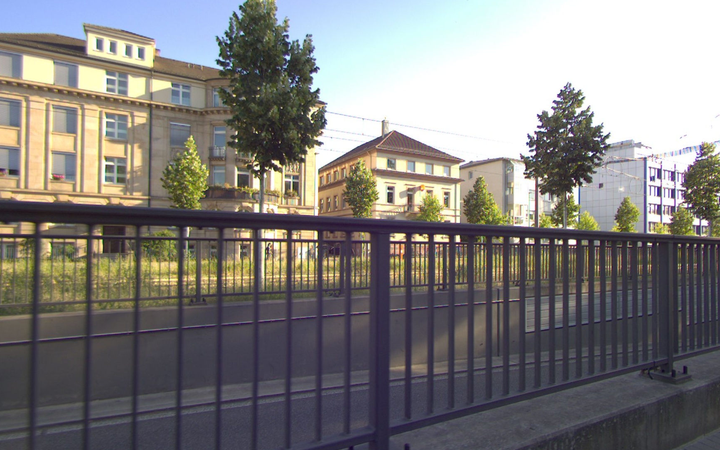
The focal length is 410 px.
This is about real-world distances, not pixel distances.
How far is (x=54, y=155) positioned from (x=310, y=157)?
2209 cm

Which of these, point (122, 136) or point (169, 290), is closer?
point (169, 290)

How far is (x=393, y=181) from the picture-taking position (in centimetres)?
4934

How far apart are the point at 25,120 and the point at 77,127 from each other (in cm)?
340

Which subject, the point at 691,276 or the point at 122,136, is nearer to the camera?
the point at 691,276

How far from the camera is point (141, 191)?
1452 inches

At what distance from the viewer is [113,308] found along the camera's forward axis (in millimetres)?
5738

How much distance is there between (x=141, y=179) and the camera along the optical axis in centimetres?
3697

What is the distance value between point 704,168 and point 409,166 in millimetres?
40557

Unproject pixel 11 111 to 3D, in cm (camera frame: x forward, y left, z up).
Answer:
(3316, 2720, 850)

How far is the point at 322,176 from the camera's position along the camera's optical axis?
6211 centimetres

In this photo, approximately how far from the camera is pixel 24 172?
33271 mm

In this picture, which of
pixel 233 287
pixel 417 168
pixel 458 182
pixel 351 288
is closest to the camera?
pixel 233 287

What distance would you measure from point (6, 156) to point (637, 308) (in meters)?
42.5

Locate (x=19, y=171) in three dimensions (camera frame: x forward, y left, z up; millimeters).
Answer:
(33089, 26651, 3995)

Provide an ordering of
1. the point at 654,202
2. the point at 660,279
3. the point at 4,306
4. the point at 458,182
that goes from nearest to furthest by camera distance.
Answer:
the point at 660,279 → the point at 4,306 → the point at 458,182 → the point at 654,202

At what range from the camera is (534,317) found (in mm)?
9833

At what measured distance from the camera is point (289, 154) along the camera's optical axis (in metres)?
7.91

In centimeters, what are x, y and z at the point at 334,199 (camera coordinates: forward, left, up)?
(5909, 359, 356)

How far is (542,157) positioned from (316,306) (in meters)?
9.05

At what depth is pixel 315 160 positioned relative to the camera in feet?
147

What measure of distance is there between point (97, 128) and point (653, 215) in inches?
3499

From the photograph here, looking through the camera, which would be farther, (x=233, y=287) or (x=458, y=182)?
(x=458, y=182)
